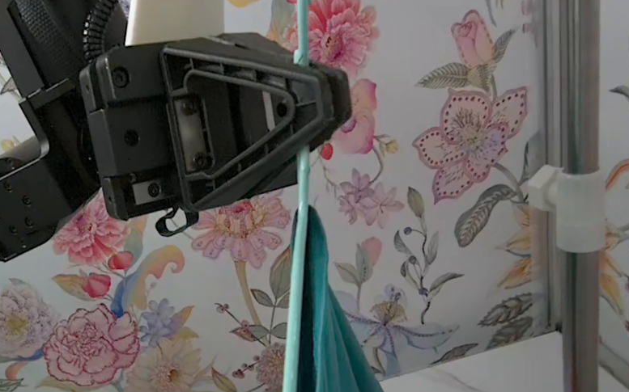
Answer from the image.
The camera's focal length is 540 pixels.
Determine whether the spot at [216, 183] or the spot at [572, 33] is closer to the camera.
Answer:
The spot at [216, 183].
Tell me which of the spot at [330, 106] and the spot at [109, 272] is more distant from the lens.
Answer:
The spot at [109, 272].
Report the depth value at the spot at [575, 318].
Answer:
Around 424 mm.
